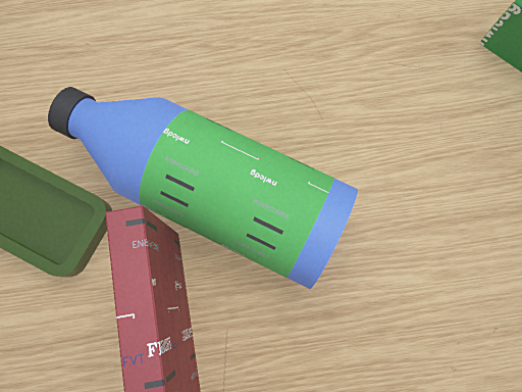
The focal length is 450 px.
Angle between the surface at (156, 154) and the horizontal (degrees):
12
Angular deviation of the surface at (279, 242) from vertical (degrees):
54
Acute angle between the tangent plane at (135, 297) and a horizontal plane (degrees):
0
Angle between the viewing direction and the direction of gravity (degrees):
13
